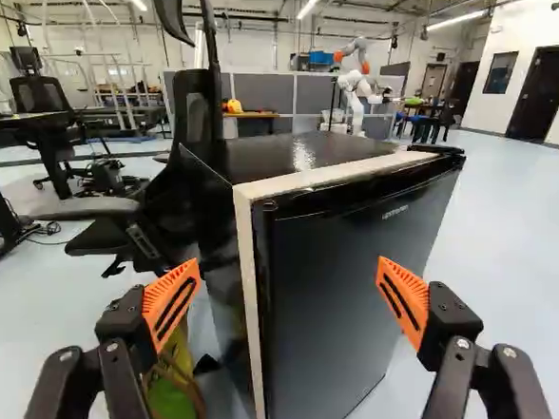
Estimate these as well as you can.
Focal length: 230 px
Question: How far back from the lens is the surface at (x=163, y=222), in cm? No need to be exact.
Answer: About 68 cm.

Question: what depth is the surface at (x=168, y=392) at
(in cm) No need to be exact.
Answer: Somewhere near 59 cm.

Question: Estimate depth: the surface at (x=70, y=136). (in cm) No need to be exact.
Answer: I'd estimate 226 cm.

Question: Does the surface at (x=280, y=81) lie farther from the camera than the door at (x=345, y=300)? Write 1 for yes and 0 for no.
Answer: 1

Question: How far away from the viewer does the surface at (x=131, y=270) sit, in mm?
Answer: 1306 mm, roughly.

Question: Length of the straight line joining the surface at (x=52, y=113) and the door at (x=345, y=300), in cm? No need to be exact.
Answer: That's roughly 220 cm.

